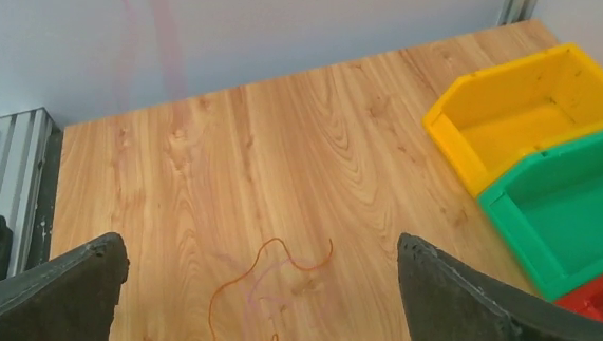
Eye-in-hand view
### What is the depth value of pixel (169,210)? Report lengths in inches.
About 21.1 inches.

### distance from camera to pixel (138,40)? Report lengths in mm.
About 616 millimetres.

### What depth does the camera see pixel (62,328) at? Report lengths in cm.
About 10.2 centimetres.

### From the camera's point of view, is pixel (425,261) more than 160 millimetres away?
No.

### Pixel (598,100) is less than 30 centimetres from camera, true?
No.

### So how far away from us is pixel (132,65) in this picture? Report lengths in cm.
About 64.4 centimetres.

